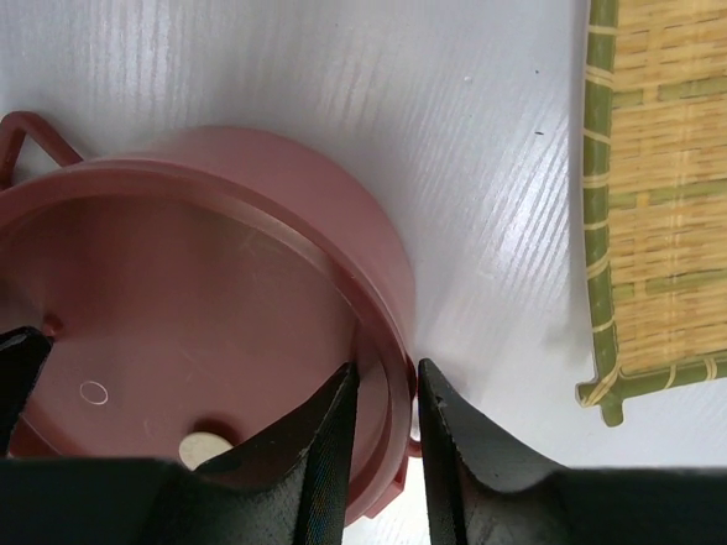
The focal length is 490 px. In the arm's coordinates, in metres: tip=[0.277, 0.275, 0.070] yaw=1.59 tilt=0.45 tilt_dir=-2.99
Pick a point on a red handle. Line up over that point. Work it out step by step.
Red handle: pixel (20, 124)
Spot straight below the gripper: (383, 366)
Offset right in the picture ≈ -0.140 m
Offset up in the picture ≈ 0.064 m
Picture right, in the arm's axes = (cos(yaw), sin(yaw)) = (cos(1.59), sin(1.59)) = (-0.019, 1.000)
Picture up, in the arm's axes = (-sin(yaw), cos(yaw)) = (-1.000, -0.019)
Move = offset right * picture right + offset up * picture up = -0.140 * (-0.019, 1.000) + 0.064 * (-1.000, -0.019) = (-0.061, -0.141) m
Goal = tip + move = (0.277, 0.275) + (-0.061, -0.141) = (0.216, 0.134) m
Length of the move = sqrt((-0.061)^2 + (-0.141)^2) = 0.154 m
Already lined up (within 0.02 m)? 0.154 >= 0.02, so no
